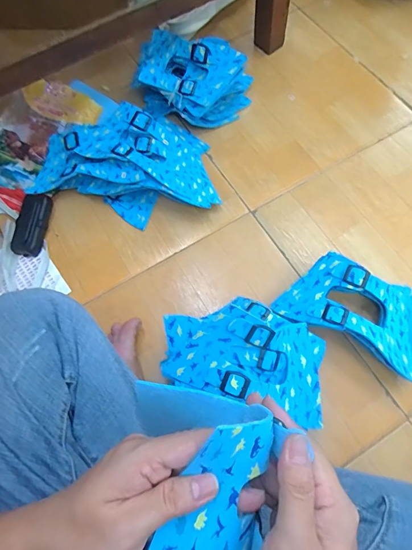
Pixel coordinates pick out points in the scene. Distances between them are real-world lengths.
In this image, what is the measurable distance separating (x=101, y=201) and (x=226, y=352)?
385 millimetres

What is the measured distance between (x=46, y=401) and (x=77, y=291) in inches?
11.29

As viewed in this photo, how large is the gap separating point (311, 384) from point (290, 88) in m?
0.614

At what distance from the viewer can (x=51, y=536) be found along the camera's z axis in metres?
0.210

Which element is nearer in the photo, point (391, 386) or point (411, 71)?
point (391, 386)

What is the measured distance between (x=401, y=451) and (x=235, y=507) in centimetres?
37.7

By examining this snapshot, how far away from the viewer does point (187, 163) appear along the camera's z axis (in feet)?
2.167

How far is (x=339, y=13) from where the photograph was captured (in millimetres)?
832

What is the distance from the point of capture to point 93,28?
22.17 inches

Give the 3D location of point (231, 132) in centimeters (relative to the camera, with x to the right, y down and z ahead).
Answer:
(5.1, -28.2, 72.3)

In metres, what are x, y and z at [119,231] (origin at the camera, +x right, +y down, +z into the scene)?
(-0.153, -0.077, 0.645)

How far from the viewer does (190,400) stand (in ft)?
0.893

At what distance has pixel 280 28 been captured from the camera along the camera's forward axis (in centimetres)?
75.8

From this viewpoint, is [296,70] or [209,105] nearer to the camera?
[209,105]

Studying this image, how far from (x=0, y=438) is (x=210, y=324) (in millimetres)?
240

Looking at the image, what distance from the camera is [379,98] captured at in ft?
2.437

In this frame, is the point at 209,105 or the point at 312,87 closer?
the point at 209,105

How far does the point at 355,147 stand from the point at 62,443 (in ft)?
2.241

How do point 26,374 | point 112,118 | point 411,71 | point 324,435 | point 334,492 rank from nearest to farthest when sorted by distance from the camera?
point 334,492 → point 26,374 → point 324,435 → point 112,118 → point 411,71

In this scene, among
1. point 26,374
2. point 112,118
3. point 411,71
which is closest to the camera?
point 26,374

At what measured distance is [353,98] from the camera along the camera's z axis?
29.40 inches

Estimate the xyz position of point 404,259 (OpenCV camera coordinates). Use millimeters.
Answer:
(334, -25, 612)

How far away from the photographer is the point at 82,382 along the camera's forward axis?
0.364m
